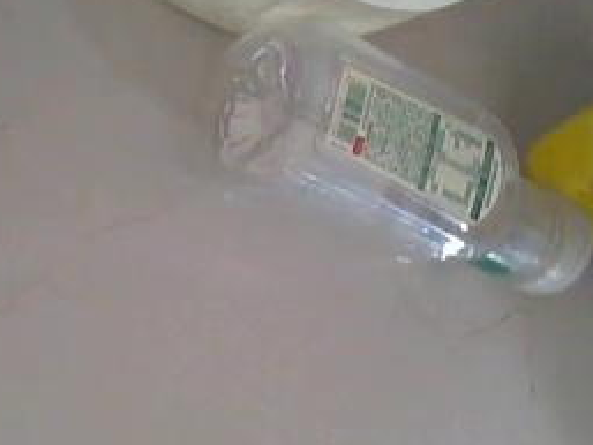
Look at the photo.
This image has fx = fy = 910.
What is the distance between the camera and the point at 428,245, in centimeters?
32.8 centimeters, roughly.
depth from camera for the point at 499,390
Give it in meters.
0.390 meters, roughly.
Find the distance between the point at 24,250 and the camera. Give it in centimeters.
The camera is 28.1 centimeters from the point at 24,250.
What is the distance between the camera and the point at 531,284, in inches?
Somewhere near 14.4 inches.
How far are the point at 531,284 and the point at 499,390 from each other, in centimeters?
roughly 5.3 centimeters
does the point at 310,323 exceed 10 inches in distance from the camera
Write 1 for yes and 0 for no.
1
